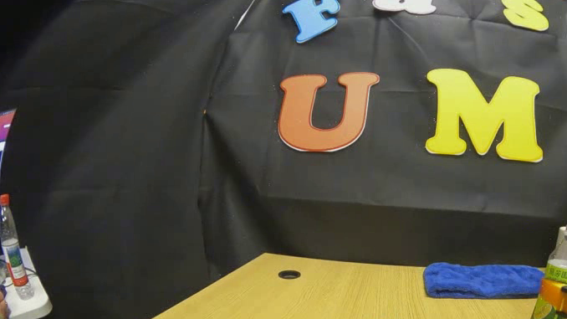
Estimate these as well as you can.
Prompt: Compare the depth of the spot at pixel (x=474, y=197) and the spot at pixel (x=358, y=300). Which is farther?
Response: The spot at pixel (x=474, y=197).

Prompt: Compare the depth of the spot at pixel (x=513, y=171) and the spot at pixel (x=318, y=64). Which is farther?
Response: The spot at pixel (x=318, y=64).

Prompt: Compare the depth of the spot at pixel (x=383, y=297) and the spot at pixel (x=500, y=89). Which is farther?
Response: The spot at pixel (x=500, y=89).

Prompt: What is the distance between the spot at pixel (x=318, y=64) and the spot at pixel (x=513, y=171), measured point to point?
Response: Approximately 683 mm.

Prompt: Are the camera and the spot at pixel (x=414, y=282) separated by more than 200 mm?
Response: Yes.

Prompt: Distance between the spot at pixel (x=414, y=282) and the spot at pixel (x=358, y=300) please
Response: Approximately 163 mm.

